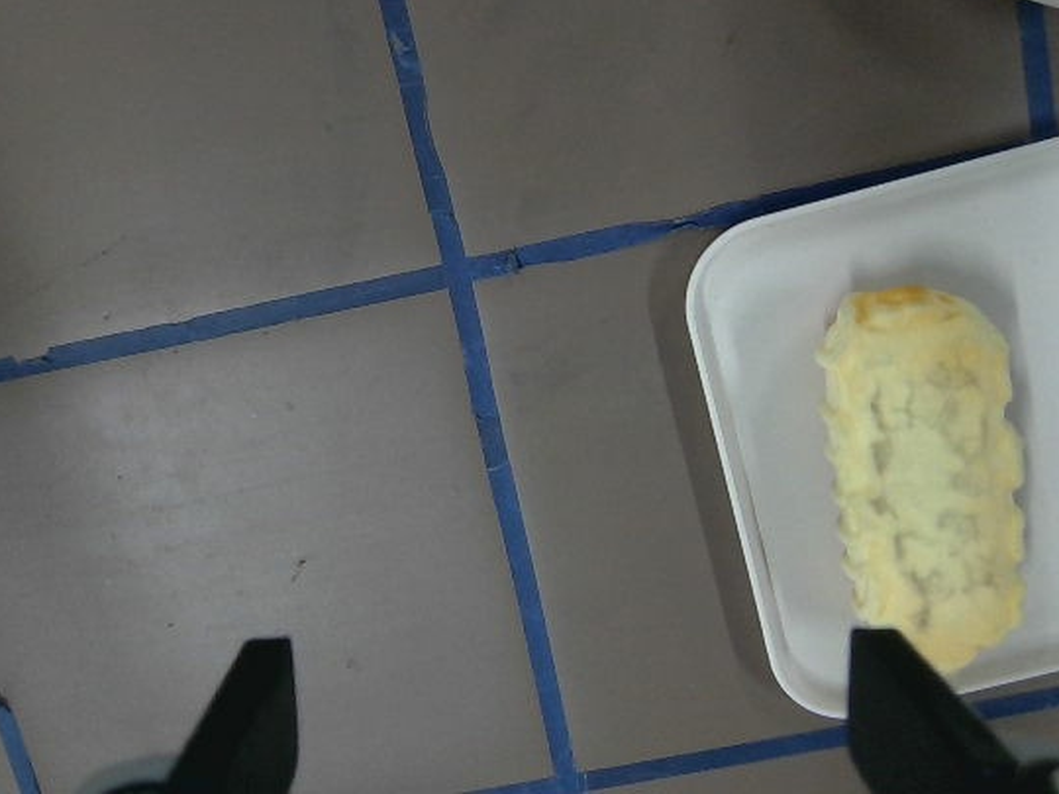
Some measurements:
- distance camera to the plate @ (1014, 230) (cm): 36.1
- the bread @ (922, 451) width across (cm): 6.7
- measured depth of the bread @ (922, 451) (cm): 33.7
